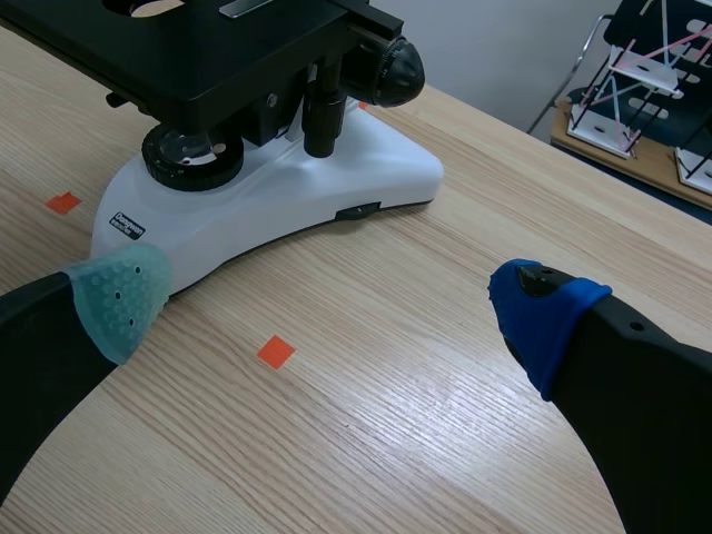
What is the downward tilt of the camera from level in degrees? 55 deg
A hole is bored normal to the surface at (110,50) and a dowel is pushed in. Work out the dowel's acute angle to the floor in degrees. 88 deg
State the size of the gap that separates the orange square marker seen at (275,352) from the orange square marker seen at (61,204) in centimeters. 19.6 centimetres
